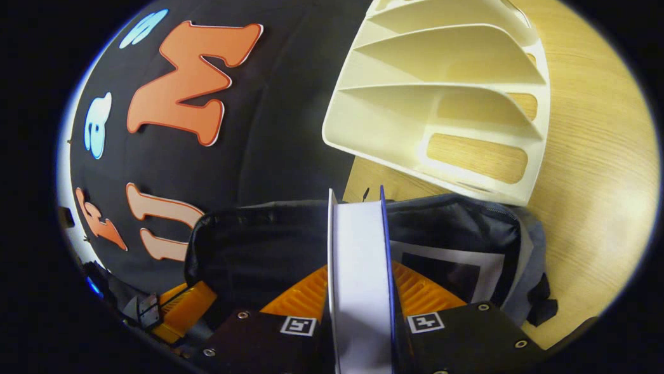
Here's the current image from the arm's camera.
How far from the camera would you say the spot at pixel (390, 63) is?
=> Somewhere near 25.8 cm.
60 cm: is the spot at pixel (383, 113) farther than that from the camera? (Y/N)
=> N.
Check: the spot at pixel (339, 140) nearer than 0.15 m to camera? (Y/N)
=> N.
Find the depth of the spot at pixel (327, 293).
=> The spot at pixel (327, 293) sits about 10.6 cm away.
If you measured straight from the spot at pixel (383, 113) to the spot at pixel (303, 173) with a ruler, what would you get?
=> Somewhere around 32.4 cm.
